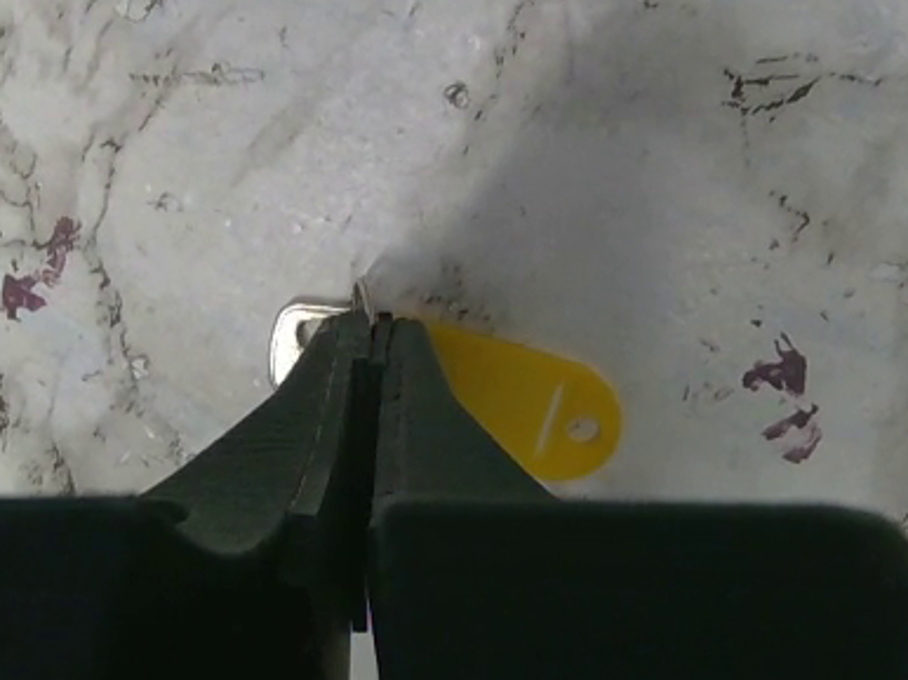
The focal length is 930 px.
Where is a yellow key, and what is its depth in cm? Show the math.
Pixel: (549, 410)
Opposite edges: (475, 335), (603, 463)
Size in the image = sqrt((603 - 475)^2 + (463 - 335)^2) = 181 px
Actual size: about 3.0 cm
Depth = focal length * actual size / size in the image = 930 * 3.0 / 181 = 15.4 cm
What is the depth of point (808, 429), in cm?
14.8
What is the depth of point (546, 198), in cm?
14.7
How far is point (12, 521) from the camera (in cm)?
3.3
